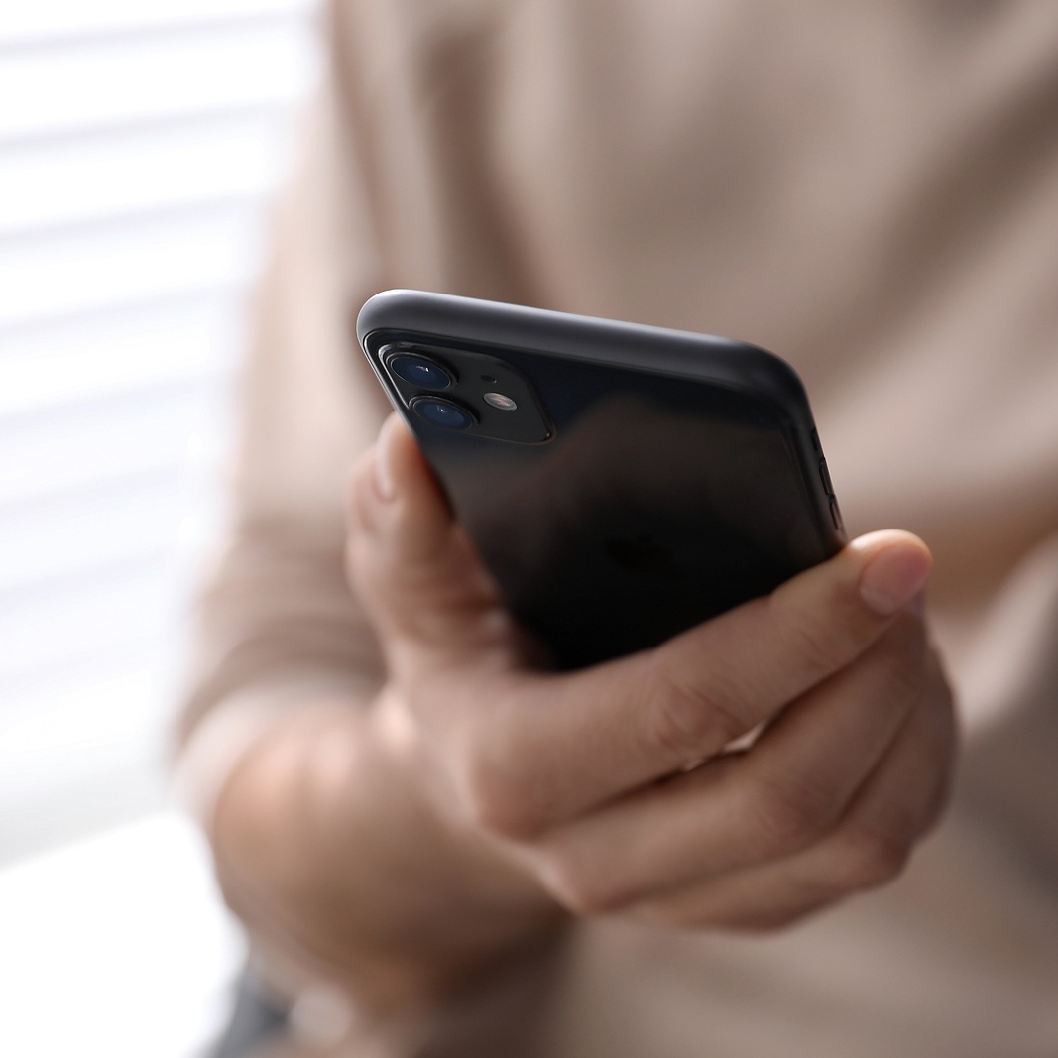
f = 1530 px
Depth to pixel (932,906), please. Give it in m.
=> 0.357 m
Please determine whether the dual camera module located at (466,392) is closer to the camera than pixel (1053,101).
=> yes
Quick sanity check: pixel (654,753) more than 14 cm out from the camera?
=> yes
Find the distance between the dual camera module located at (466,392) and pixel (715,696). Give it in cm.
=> 7.0 cm
